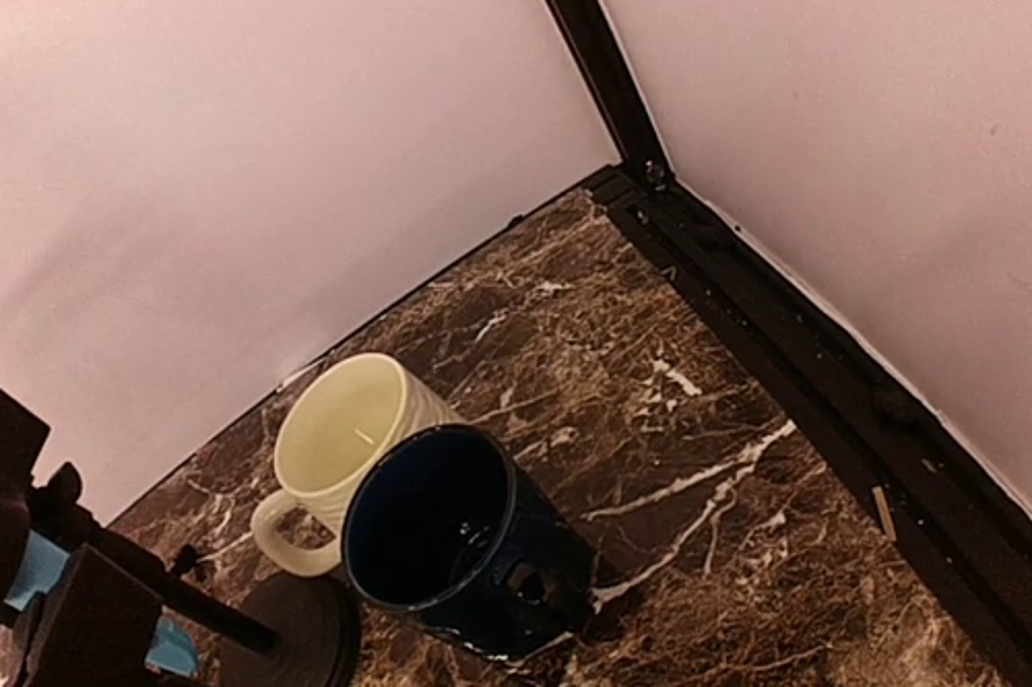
### Is the dark blue mug seen at (453, 539) thinner than 100mm across? Yes or no?
yes

### Relative to the cream mug seen at (366, 405), where is the dark blue mug seen at (453, 539) along the camera's left/right, up/down and forward/back axes? Answer in mm.
58mm to the right, 67mm down and 37mm back

